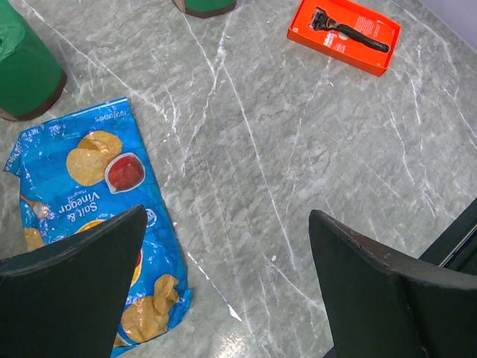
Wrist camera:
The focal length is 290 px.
[request] If the green roll at (x=32, y=74) were knocked straight sideways toward the farther of the photo's left and right edges, which edge would it head for, right or left?
[reply] Right
[request] To keep clear of the green roll at (x=32, y=74), which way should the gripper head, right or left, from the camera's view?
[reply] Right
